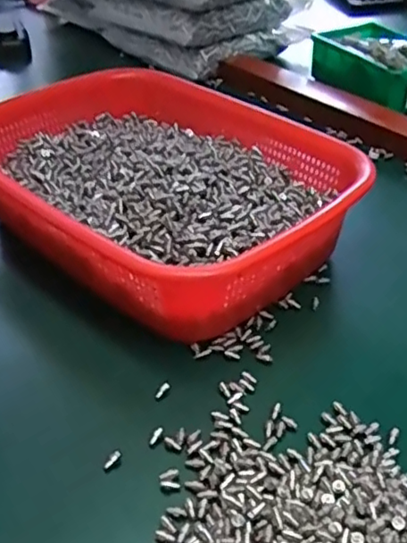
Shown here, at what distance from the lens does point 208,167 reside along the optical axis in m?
0.456

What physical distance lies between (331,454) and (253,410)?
5.0cm

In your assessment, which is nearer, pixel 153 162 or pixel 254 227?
pixel 254 227

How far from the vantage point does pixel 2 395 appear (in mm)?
753

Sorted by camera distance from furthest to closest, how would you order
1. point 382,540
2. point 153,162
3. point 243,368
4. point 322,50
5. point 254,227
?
point 322,50 > point 153,162 > point 254,227 > point 243,368 > point 382,540

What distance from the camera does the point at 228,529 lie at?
0.280 meters

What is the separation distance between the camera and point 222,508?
0.953 feet

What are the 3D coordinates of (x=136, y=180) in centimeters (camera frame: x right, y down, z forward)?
(-4.7, -6.4, 43.5)

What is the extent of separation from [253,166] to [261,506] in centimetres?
27.2

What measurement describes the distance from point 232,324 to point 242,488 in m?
0.115

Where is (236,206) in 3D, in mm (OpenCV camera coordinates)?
(23, -44, 419)

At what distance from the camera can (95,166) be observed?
0.476 m

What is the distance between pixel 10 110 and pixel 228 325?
263mm

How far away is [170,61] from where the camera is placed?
749mm

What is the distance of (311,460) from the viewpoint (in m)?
0.311

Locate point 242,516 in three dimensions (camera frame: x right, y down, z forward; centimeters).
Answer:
(1.8, 11.6, 28.6)

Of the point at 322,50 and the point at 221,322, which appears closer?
the point at 221,322

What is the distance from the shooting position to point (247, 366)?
36.6 centimetres

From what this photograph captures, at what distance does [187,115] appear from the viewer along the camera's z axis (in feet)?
1.914

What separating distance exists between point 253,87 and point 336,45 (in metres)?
0.104

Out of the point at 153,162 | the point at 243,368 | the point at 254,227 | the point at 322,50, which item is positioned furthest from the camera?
the point at 322,50

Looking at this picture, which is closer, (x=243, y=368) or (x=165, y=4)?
(x=243, y=368)
